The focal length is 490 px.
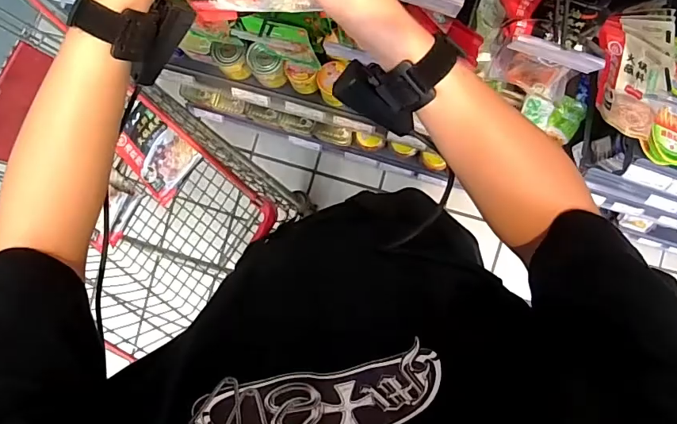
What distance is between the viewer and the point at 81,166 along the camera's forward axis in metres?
0.302

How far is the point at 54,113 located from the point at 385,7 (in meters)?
0.241

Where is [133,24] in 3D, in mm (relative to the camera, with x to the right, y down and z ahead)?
(-134, -121, 284)

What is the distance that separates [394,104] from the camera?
0.366m

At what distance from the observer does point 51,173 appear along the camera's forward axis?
0.947 feet

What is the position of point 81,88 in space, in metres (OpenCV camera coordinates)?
(-0.169, -0.078, 0.284)

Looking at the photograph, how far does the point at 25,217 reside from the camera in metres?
0.288

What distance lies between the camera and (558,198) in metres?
0.343

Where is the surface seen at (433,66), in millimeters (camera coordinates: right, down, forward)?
(69, -100, 331)

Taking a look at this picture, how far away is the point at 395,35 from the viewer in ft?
1.054

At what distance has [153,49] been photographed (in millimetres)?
335

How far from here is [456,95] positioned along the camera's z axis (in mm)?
337

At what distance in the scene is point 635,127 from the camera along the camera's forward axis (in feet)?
1.995
